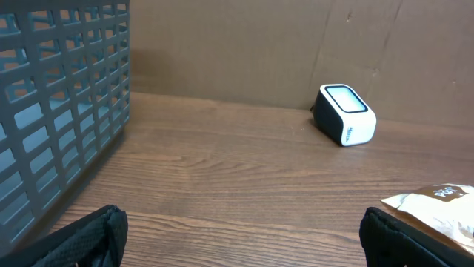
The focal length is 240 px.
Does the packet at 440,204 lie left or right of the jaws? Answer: right
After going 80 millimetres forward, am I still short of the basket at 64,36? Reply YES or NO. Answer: YES
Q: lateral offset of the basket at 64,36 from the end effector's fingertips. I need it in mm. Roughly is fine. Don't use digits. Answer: left by one hundred fifty-seven millimetres
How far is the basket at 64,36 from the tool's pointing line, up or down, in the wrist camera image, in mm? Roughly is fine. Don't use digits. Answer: up by fifty-seven millimetres
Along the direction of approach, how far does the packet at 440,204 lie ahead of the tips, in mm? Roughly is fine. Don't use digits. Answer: one hundred sixty-eight millimetres
